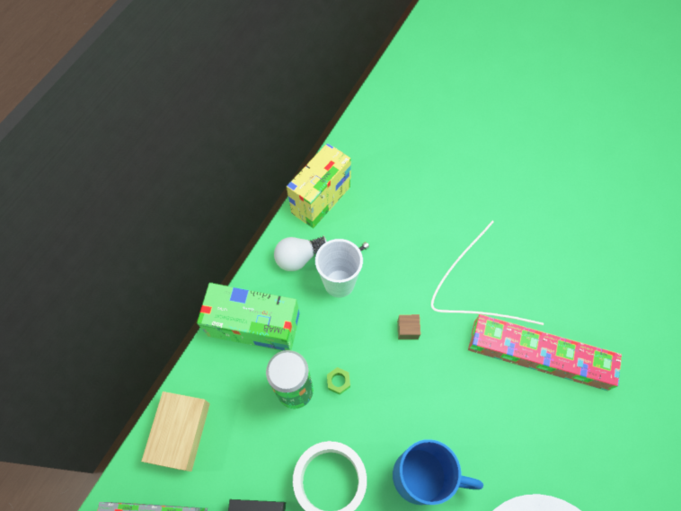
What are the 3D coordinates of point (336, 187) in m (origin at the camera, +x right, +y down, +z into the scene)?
(-0.007, -0.109, 0.903)

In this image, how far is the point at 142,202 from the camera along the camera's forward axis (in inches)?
41.96

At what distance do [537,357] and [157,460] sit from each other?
54.2cm

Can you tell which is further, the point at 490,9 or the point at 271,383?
the point at 490,9

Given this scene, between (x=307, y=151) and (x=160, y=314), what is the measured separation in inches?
27.93

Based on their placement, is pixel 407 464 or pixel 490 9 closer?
pixel 407 464

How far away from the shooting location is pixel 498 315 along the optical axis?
86.4 cm

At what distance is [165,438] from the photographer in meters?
0.763

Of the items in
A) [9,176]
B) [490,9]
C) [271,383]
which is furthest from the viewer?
[490,9]

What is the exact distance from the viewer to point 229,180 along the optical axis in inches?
53.61

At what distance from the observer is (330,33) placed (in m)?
1.514

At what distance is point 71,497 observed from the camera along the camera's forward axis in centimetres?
137.9

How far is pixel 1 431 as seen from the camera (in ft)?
3.234

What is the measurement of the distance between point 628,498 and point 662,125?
0.637 meters

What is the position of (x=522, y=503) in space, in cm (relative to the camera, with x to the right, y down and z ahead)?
(24.0, 32.7, 74.6)

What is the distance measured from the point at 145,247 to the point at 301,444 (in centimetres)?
56.9

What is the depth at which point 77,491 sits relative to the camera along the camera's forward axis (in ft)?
4.543
